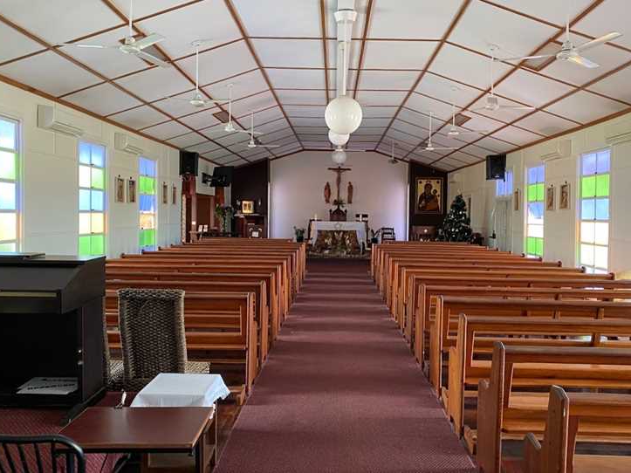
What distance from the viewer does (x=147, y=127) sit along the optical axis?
11.3 m

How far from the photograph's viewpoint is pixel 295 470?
2.96m

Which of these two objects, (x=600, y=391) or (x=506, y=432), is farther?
(x=600, y=391)

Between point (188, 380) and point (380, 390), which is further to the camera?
point (380, 390)

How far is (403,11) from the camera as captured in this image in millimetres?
6769

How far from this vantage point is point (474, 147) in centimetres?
1441

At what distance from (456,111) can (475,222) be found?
6.66 m

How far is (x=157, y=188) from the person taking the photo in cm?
1281

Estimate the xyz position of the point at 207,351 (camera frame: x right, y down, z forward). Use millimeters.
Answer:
(-1045, 1109, 5459)

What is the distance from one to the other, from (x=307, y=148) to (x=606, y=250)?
1274cm

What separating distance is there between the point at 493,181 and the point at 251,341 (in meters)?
12.4

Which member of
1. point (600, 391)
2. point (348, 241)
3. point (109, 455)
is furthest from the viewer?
point (348, 241)

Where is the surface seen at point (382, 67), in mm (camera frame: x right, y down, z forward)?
(1102, -2767, 9210)

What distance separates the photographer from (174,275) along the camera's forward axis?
17.6 ft

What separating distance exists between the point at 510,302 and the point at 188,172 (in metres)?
11.9

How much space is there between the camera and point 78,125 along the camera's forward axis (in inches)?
346

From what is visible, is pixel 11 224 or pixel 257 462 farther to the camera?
pixel 11 224

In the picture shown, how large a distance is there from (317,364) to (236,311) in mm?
993

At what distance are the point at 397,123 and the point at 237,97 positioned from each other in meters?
4.95

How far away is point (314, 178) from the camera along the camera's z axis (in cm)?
2041

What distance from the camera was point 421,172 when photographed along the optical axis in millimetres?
20128

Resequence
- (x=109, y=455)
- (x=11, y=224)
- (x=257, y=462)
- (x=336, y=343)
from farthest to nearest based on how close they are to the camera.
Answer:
1. (x=11, y=224)
2. (x=336, y=343)
3. (x=257, y=462)
4. (x=109, y=455)

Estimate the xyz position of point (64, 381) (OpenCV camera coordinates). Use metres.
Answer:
(-1.26, 0.73, 2.84)
